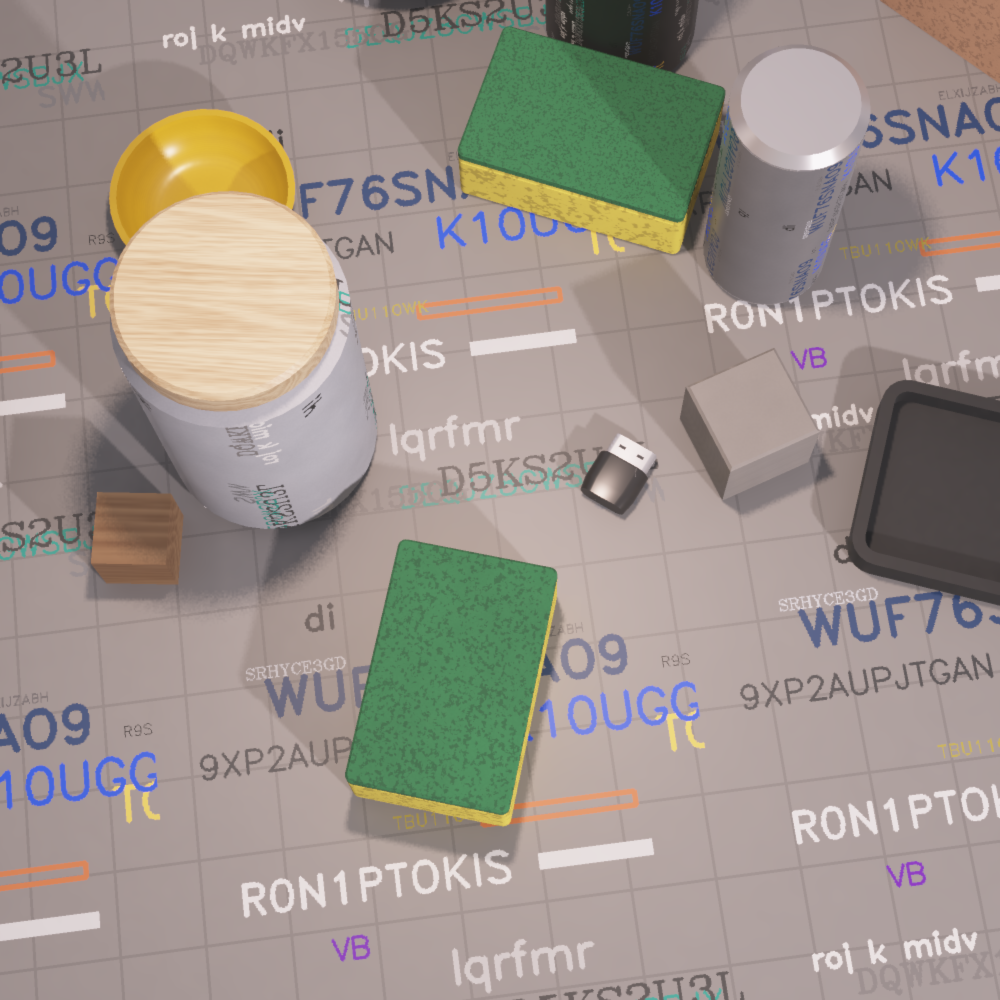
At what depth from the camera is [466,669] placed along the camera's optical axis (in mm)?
787

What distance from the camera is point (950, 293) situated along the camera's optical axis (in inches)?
34.27

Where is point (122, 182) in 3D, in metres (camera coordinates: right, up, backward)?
(-0.164, 0.138, -0.874)

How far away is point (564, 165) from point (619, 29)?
6.2cm

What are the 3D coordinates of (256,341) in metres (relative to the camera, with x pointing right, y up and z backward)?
(-0.086, 0.056, -0.707)

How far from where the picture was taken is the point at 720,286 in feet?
2.851

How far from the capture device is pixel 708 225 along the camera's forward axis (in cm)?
84.7

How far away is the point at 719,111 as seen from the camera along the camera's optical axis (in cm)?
85.8

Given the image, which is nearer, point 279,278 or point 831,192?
point 279,278

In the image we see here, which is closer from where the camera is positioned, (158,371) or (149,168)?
(158,371)

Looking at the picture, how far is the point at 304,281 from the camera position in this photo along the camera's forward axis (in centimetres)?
71.4

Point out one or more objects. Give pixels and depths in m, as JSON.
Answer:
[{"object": "can", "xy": [783, 171], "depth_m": 0.749}, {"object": "cube", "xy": [137, 538], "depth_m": 0.812}]

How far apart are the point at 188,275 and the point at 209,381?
0.136 ft

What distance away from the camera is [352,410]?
2.551 ft

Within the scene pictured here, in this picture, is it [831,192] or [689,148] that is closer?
[831,192]

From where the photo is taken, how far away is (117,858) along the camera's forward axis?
803 millimetres

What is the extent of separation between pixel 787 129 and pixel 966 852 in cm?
29.3

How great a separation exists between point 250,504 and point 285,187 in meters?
0.153
